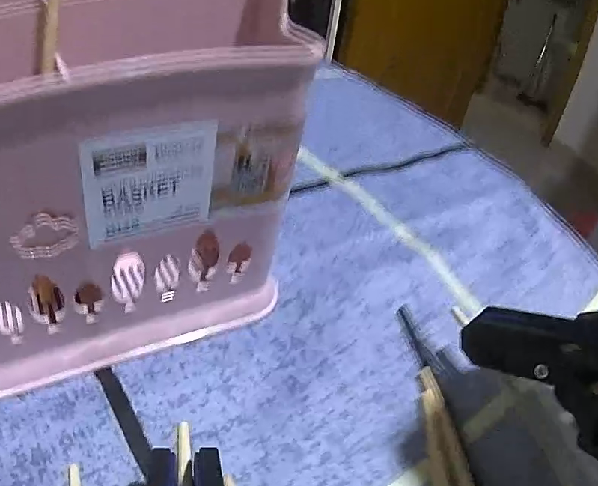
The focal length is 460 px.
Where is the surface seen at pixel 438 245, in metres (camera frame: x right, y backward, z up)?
(0.080, -0.255, 0.001)

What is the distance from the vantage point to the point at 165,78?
0.350ft

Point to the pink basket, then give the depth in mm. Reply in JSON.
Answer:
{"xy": [59, 209], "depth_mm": 114}

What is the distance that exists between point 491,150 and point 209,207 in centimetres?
248.2

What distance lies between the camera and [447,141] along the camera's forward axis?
0.37m

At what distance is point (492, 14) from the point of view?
1.71 meters

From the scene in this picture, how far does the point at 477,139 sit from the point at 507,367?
2475mm

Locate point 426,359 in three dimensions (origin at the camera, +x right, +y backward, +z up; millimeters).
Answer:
(57, -192, -48)

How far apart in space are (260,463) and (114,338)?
71mm

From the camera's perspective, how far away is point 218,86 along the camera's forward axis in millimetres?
117

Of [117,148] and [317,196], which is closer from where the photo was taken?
[117,148]

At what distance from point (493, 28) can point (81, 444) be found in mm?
2181

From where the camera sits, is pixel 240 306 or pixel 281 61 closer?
pixel 281 61

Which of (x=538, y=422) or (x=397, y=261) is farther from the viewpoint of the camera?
(x=397, y=261)

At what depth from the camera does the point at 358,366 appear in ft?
0.59

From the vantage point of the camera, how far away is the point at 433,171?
32.2cm

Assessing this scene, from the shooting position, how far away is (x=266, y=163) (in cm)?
14.7

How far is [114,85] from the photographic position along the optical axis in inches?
3.95
